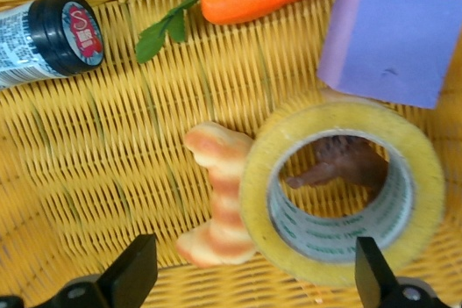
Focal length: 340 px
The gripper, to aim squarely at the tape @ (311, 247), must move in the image down.
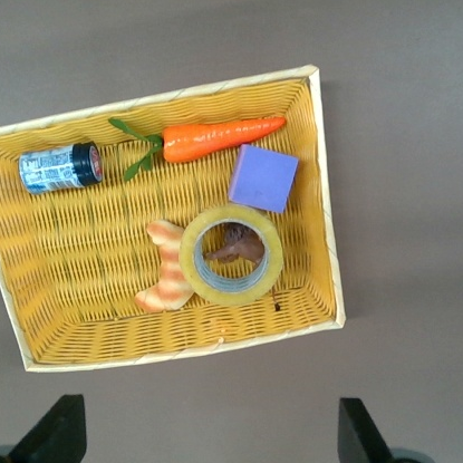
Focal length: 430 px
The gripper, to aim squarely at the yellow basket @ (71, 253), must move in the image up.
